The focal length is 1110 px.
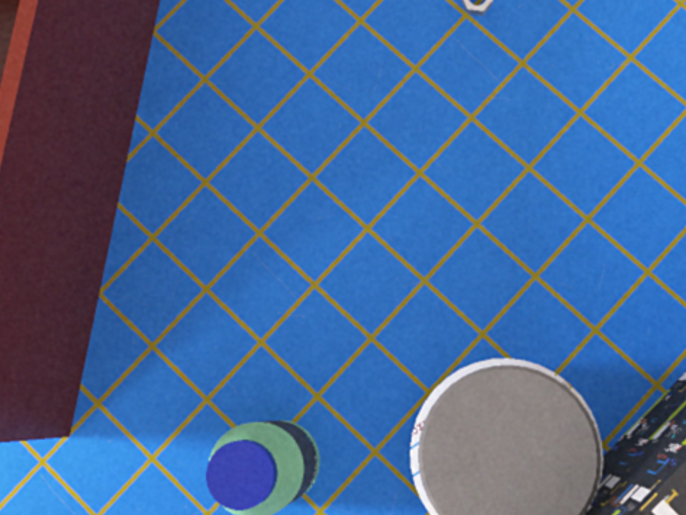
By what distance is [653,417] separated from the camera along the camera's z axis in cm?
57.6

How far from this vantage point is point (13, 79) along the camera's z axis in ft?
1.59

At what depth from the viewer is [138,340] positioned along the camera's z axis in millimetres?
637

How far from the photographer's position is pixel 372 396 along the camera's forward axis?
622 millimetres

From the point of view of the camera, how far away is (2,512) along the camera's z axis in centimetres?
63.1

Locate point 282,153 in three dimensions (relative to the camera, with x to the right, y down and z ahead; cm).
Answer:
(-3.5, -6.1, 64.5)

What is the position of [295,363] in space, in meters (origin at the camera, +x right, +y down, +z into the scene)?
(-0.027, 0.059, 0.628)

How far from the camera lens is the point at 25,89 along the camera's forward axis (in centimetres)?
49.1

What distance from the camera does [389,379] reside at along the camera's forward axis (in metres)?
0.62

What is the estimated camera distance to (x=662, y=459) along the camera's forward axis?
47.1 cm

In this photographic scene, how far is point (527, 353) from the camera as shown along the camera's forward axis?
0.62m
